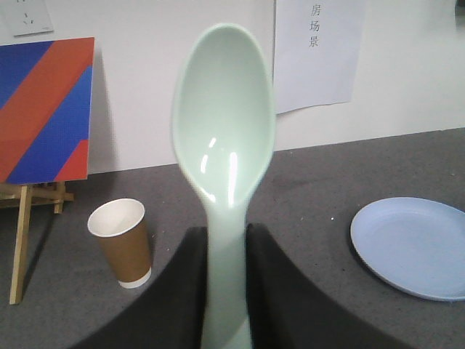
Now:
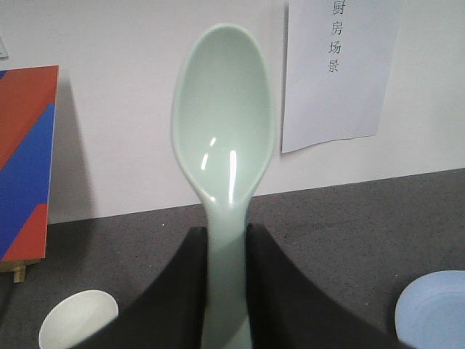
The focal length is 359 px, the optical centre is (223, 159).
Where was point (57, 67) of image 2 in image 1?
[93, 38]
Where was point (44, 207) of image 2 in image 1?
[86, 143]
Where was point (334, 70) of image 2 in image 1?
[314, 45]
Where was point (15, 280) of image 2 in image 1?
[55, 211]
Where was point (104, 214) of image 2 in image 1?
[125, 167]
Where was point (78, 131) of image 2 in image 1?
[106, 94]
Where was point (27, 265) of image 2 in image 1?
[64, 201]
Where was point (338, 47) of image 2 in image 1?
[318, 26]
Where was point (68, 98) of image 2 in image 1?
[99, 66]
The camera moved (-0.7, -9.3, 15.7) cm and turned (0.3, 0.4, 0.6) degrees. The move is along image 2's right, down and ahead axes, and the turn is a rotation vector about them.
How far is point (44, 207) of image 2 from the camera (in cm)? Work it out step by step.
In image 1: (86, 143)
Lens distortion: small
Corrected for the turn = (86, 143) rotated by (-0.3, -0.4, -0.6) degrees = (83, 146)
Parallax in y = 146 - 207 = -61 px
Pixels from centre = 146 - 159 = -13 px
Depth = (focal length * move down - pixels from centre * move ahead) / parallax = (359 * (-9.3) - (-13) * 15.7) / (-61) = (-3338.7 - (-204.1)) / (-61) = -3134.6 / (-61) = 51.4 cm
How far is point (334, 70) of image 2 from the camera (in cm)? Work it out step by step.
In image 1: (314, 45)
Lens distortion: small
Corrected for the turn = (314, 45) rotated by (-0.3, -0.4, -0.6) degrees = (310, 46)
Parallax in x = 310 - 334 = -24 px
Pixels from centre = 310 - 223 = 87 px
Depth = (focal length * move right - pixels from centre * move ahead) / parallax = (359 * (-0.7) - 87 * 15.7) / (-24) = (-251.3 - 1365.9) / (-24) = -1617.2 / (-24) = 67.4 cm
